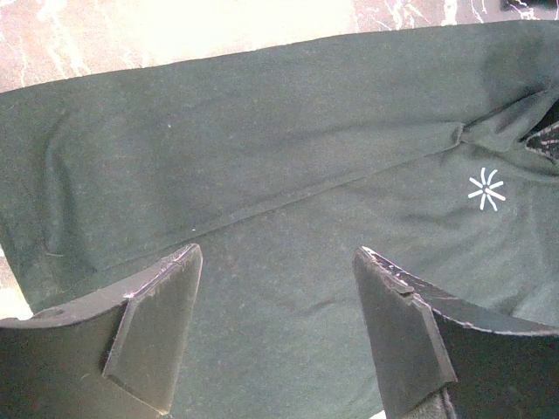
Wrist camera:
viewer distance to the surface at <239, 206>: 30.1 centimeters
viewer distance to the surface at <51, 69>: 25.4 centimeters
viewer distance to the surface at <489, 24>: 38.7 centimeters
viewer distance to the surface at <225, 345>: 30.2 centimeters
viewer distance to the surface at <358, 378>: 34.6 centimeters
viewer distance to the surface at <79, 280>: 26.3 centimeters
